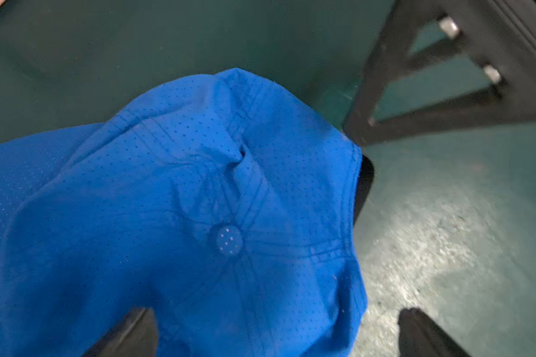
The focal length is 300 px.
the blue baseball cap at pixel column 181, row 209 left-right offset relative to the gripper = left: 2 in
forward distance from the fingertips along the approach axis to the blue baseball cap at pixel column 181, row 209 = 3 in
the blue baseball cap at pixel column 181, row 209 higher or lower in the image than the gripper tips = higher
